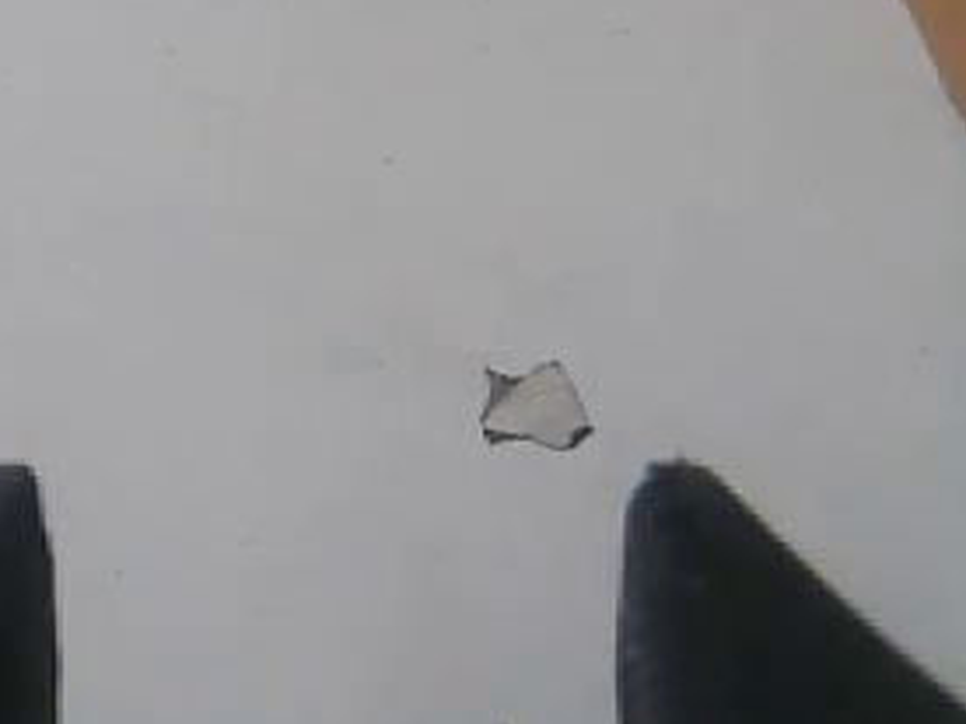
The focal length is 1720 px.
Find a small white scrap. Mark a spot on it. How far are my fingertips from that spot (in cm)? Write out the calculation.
Where the fingertips would meet: at (339, 587), depth ~ 12.0 cm
Small white scrap: at (533, 403), depth ~ 34.1 cm
Ahead = object depth - fingertip depth = 34.1 - 12.0 = 22.1 cm
Right of the fingertips ~ 4.2 cm
Down from the fingertips ~ 2.3 cm
Straight-line distance = sqrt(ahead**2 + right**2 + down**2) = sqrt(22.1**2 + 4.2**2 + 2.3**2) = 22.6 cm
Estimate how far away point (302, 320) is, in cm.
35.7
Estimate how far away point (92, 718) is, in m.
0.282
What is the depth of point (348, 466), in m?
0.326
